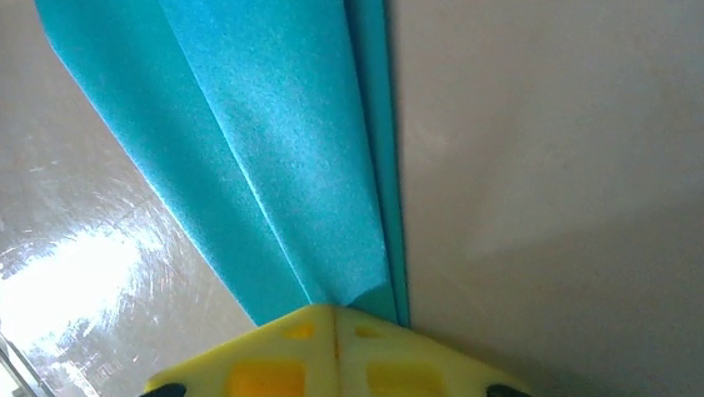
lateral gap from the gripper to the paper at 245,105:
Left by 1.6 centimetres.
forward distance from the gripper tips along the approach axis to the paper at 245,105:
0.7 centimetres.
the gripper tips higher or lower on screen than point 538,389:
Higher.
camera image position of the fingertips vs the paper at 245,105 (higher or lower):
Lower.
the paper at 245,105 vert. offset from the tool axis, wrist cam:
Up by 4.3 centimetres.
